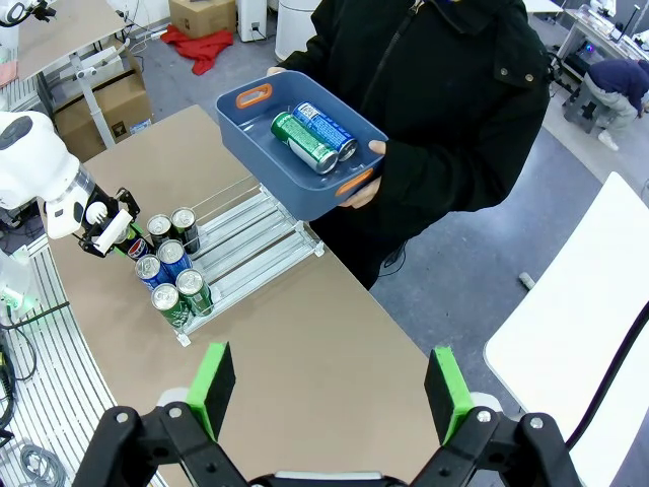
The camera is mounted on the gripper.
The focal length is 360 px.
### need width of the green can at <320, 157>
5 cm.

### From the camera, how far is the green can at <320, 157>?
61 cm.

